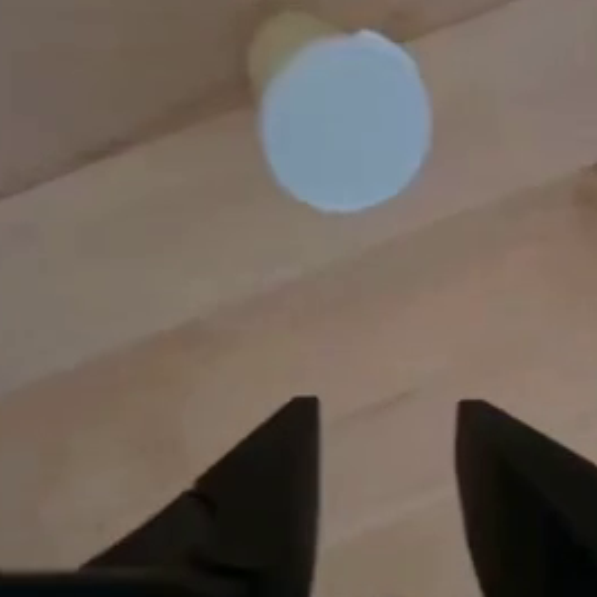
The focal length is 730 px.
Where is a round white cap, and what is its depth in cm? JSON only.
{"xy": [342, 99], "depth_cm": 11.9}
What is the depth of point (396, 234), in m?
0.20
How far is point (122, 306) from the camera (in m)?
0.19
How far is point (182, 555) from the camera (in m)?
0.06
